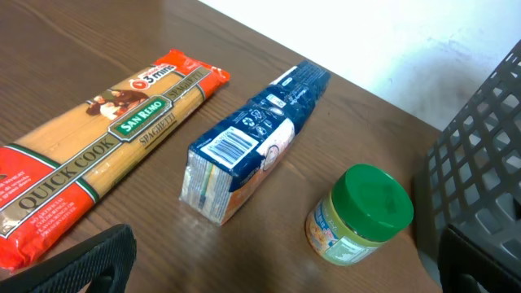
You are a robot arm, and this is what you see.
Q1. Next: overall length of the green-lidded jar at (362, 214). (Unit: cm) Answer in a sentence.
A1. The longest measurement of the green-lidded jar at (362, 214) is around 9.9 centimetres.

